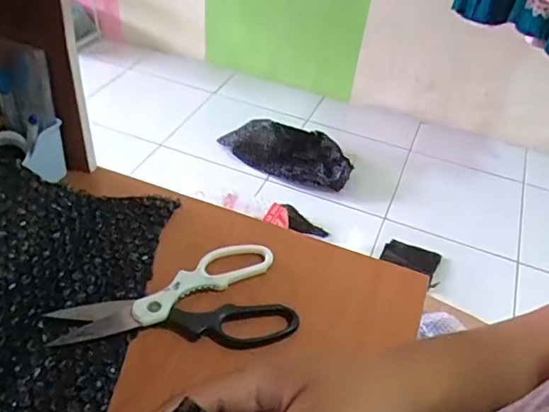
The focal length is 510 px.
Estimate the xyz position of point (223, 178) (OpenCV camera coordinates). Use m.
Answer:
(-0.170, -0.091, 1.693)

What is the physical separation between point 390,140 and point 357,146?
0.123 meters

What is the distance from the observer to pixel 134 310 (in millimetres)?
416

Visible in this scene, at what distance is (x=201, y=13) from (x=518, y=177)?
138.7cm

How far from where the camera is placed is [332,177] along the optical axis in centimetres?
165.5

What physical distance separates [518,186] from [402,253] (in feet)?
1.938

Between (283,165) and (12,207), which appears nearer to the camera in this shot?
(12,207)

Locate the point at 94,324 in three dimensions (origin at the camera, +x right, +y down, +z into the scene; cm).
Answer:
(-14.3, 9.5, 40.4)

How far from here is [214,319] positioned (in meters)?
0.413

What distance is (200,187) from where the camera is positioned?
170.3 centimetres

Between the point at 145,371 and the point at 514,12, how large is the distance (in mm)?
1533

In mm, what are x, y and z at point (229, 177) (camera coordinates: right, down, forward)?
(-149, -96, 1690)

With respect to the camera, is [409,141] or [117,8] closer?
[409,141]

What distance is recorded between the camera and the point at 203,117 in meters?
2.038

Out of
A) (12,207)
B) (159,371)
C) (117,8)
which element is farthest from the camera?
(117,8)

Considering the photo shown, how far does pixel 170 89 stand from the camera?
206.7 centimetres

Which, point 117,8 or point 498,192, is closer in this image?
point 498,192

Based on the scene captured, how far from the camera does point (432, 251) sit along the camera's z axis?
1498 millimetres

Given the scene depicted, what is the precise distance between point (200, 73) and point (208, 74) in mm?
35

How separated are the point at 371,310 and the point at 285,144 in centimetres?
127.1

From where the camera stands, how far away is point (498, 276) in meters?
1.456

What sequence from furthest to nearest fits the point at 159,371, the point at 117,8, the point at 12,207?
the point at 117,8, the point at 12,207, the point at 159,371

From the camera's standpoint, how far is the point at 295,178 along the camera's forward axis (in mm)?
1667
